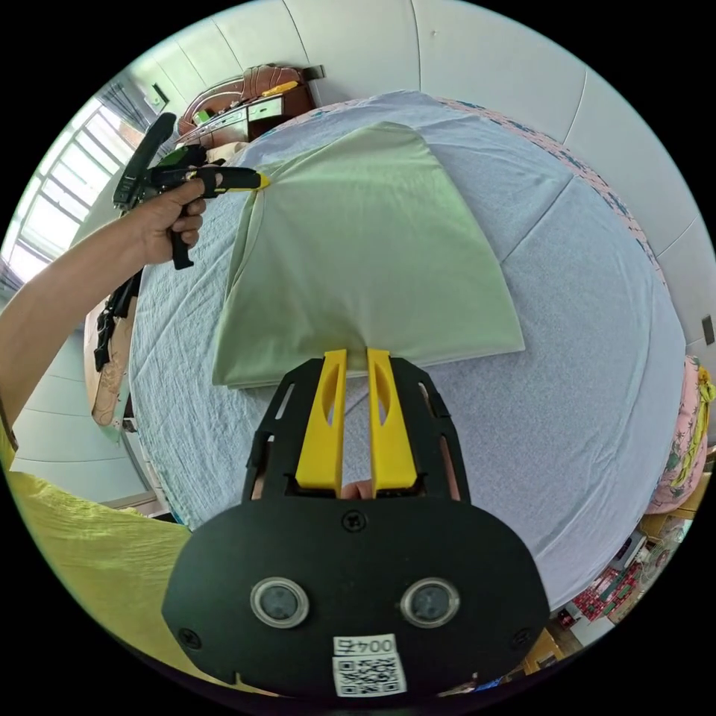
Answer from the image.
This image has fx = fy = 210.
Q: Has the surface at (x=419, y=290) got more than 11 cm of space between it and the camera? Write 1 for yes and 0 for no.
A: 1
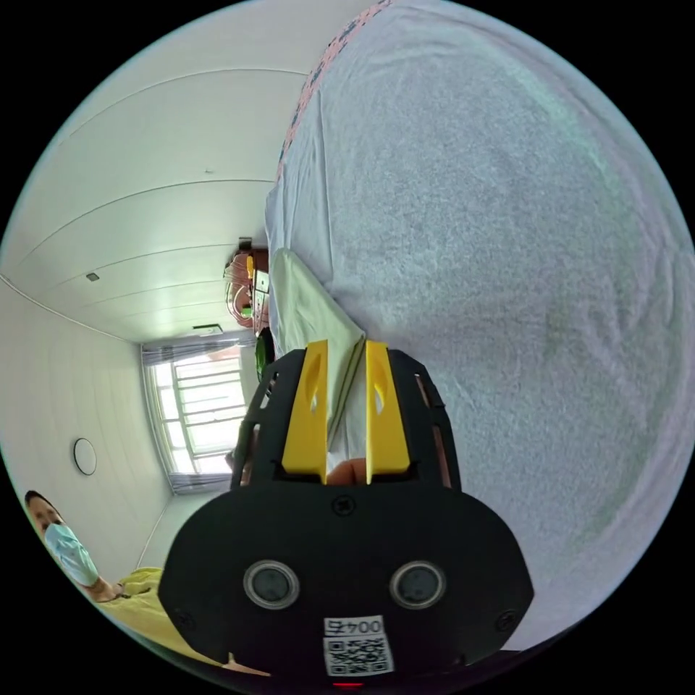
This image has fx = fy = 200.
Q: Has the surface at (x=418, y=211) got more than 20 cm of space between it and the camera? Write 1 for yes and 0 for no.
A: 0
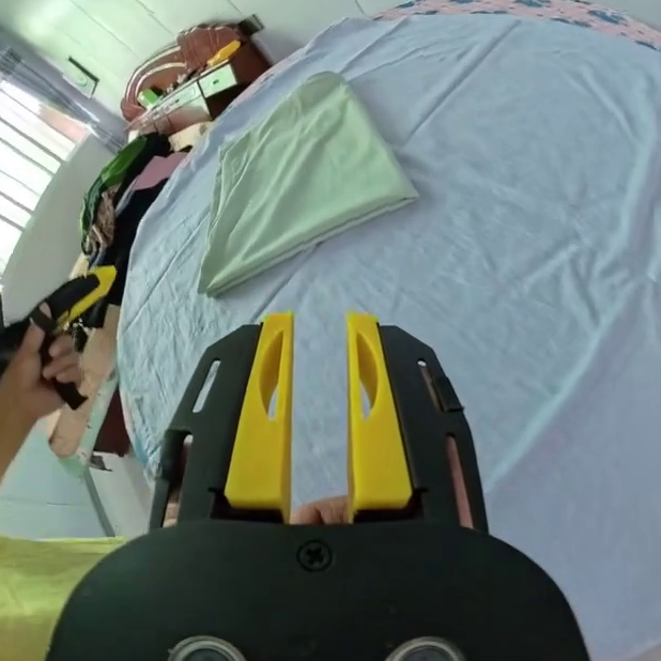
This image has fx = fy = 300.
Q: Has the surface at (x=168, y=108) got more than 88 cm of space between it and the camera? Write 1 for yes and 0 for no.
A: 1
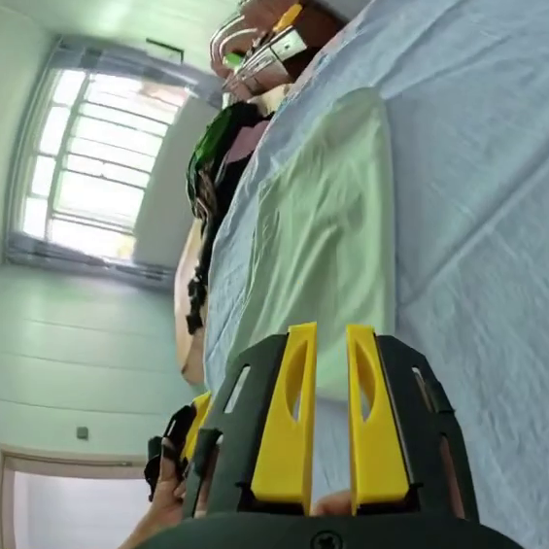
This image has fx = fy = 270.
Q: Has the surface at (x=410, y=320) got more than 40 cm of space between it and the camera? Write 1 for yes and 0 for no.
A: 0
